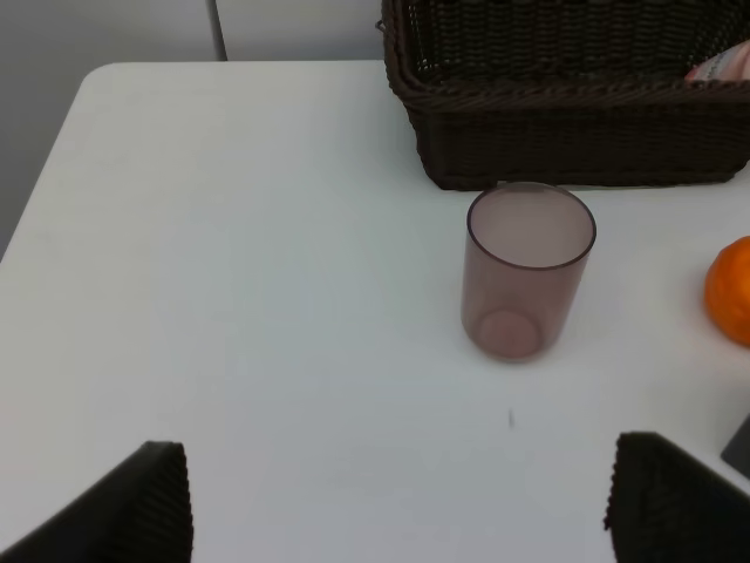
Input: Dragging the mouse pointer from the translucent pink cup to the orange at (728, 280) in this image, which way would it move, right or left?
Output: right
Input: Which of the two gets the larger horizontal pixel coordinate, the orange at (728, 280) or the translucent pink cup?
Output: the orange
